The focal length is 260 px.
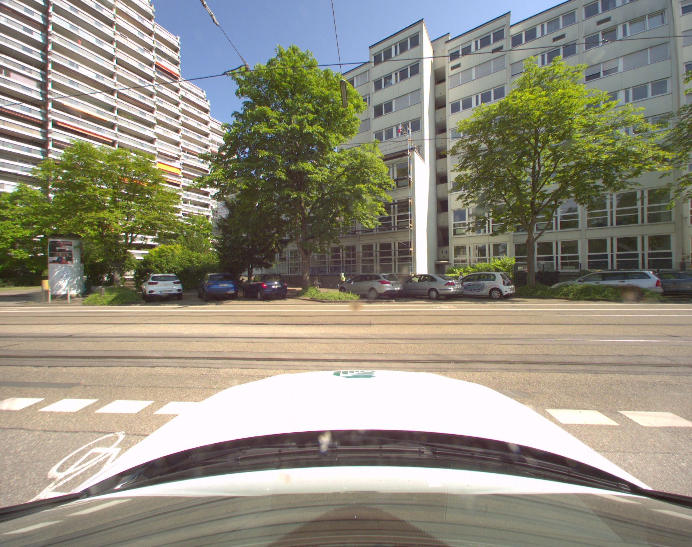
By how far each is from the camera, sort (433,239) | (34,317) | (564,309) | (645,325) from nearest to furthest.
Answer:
1. (645,325)
2. (564,309)
3. (34,317)
4. (433,239)

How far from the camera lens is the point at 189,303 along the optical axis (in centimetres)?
1406

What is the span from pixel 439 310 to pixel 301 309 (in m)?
5.48

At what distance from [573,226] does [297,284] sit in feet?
94.7

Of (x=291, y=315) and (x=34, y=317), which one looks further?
(x=34, y=317)

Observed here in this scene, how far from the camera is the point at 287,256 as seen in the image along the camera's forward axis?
2988 cm

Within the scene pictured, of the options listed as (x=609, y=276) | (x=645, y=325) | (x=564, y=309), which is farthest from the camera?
(x=609, y=276)

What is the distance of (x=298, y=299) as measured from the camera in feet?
48.8

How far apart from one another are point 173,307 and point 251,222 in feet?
20.6

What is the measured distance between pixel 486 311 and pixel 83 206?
23.3 meters

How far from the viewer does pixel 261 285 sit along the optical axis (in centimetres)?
1430

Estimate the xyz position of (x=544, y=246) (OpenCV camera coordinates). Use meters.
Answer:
(21.37, -2.77, 28.54)

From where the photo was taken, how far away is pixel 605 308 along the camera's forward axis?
9.73 m

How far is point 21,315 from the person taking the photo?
10479 millimetres

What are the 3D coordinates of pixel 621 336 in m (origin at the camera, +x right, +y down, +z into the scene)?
(5.74, 1.34, 5.48)

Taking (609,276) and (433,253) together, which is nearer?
(609,276)

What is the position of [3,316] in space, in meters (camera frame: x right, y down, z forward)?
(-13.65, 1.75, 10.18)

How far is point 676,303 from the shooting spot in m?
10.8

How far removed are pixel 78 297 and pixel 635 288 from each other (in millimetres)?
32124

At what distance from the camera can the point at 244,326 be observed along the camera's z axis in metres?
7.23

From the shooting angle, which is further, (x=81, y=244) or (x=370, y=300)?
(x=81, y=244)

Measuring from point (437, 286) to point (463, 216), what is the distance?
20.6 metres

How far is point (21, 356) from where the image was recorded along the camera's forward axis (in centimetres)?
484
